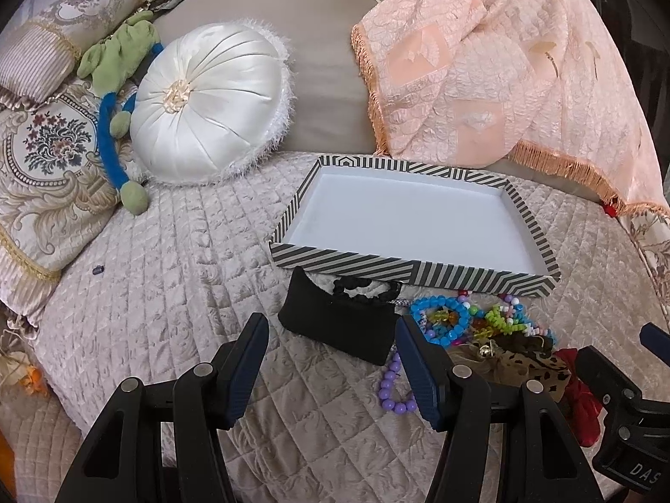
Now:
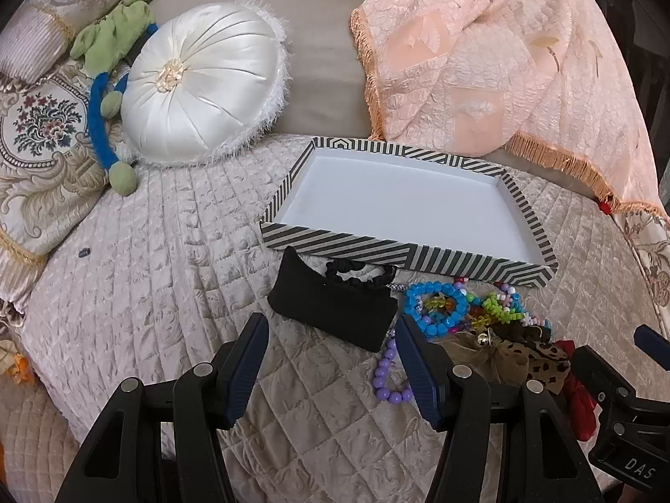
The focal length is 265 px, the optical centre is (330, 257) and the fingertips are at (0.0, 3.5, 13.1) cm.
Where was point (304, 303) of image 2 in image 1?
[313, 320]
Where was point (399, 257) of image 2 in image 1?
[404, 273]
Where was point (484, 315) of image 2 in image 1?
[487, 327]
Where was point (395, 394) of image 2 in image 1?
[400, 405]
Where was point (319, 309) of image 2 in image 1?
[327, 325]
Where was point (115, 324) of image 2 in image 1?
[130, 340]
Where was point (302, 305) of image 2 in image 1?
[311, 321]
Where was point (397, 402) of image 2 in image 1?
[402, 413]
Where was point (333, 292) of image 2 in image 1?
[340, 308]
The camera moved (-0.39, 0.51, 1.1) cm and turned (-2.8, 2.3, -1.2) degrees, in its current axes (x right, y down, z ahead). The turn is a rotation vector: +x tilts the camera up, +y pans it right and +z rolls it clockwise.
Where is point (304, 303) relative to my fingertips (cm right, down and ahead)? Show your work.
Match in image 1: (313, 320)
Lens distortion: small
Corrected for the turn = (313, 320) rotated by (2.8, -2.3, 1.2) degrees = (301, 306)
Disparity in x = 301 - 304 = -3 px, too small to triangulate
Estimated depth ≈ 20.6 cm
Right of the camera = (x - centre x) × depth / focal length = (304 - 330) × 20.6 / 265 = -2.0 cm
Down from the camera = (y - centre y) × depth / focal length = (303 - 257) × 20.6 / 265 = 3.6 cm
From the fingertips = (right, down, depth) - fingertips = (-2.0, 3.6, 20.6) - (0.0, 3.5, 13.1) = (-2.0, 0.1, 7.5) cm
If I closed now, would that point be between the fingertips? no
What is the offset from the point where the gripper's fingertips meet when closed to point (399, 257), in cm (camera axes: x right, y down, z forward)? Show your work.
Match in image 1: (404, 273)
Lens distortion: small
Corrected for the turn = (404, 273) rotated by (2.8, -2.3, 1.2) degrees = (392, 261)
Disparity in x = 392 - 399 = -7 px, too small to triangulate
Estimated depth ≈ 24.4 cm
Right of the camera = (x - centre x) × depth / focal length = (399 - 330) × 24.4 / 265 = 6.4 cm
Down from the camera = (y - centre y) × depth / focal length = (257 - 257) × 24.4 / 265 = 0.0 cm
From the fingertips = (right, down, depth) - fingertips = (6.4, 0.0, 24.4) - (0.0, 3.5, 13.1) = (6.4, -3.5, 11.3) cm
If I closed now, would that point be between the fingertips? no
